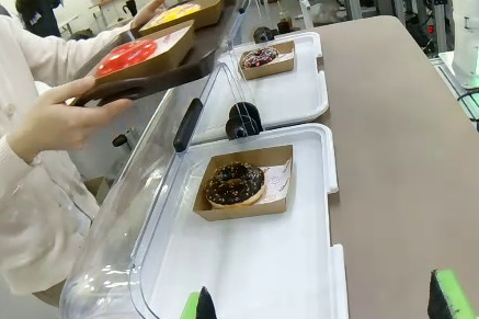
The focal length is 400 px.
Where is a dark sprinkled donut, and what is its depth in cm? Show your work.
Location: (260, 57)
Edges: (243, 61), (278, 52)
Size in pixels = sqrt((278 - 243)^2 + (61 - 52)^2) = 36 px
True size: about 9.0 cm
Depth = focal length * true size / size in pixels = 400 * 9.0 / 36 = 100.0 cm
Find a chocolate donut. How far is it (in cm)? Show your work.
Location: (236, 184)
Edges: (206, 187), (265, 182)
Size in pixels = sqrt((265 - 206)^2 + (187 - 182)^2) = 59 px
True size: about 9.3 cm
Depth = focal length * true size / size in pixels = 400 * 9.3 / 59 = 63.1 cm
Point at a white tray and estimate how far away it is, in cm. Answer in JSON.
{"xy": [270, 271], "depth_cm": 48.3}
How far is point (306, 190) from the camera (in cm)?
58.1
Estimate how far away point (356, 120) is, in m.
0.706
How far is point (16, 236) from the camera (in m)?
0.572
